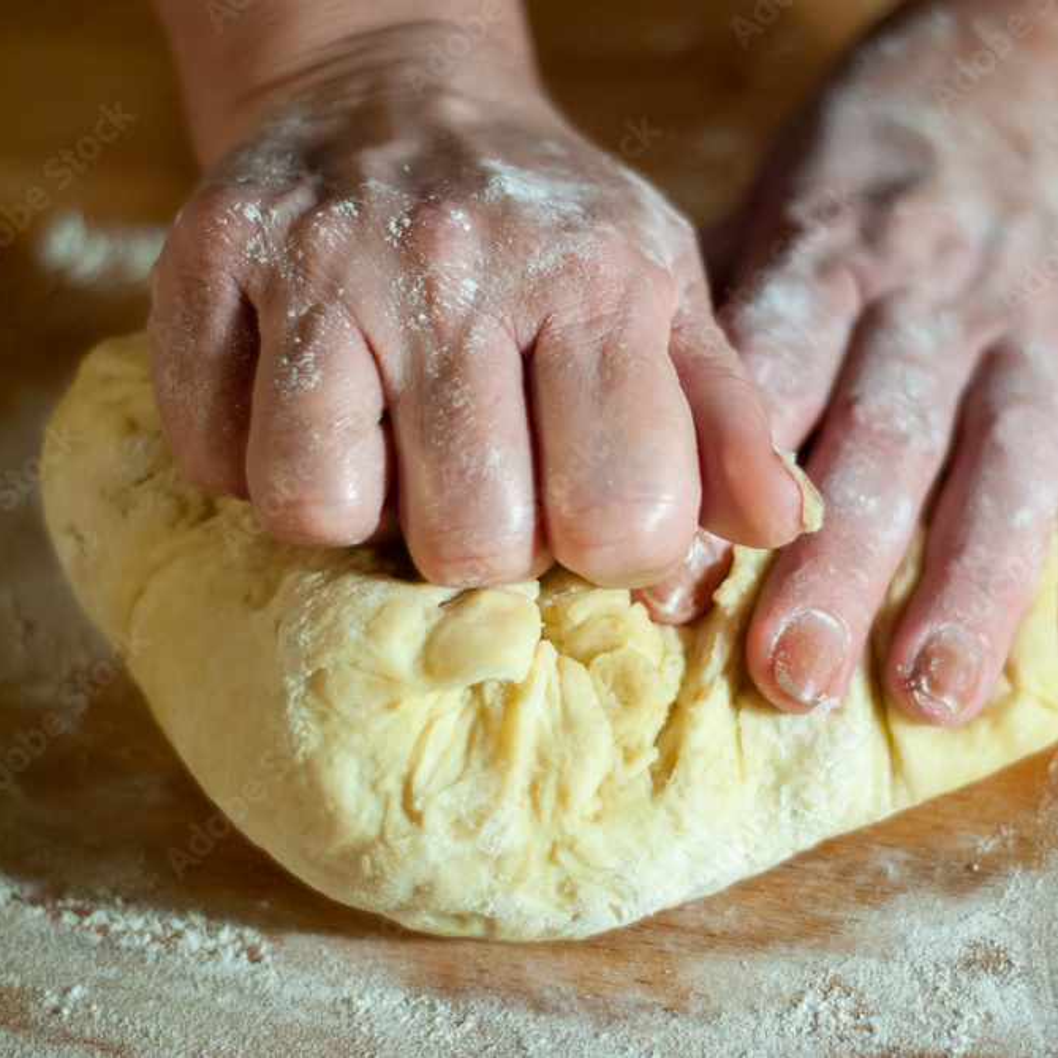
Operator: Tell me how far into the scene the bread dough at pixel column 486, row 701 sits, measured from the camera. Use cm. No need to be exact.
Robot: That's 30 cm.
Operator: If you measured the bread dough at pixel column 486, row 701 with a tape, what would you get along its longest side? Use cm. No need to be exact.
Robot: Best guess, 17 cm.
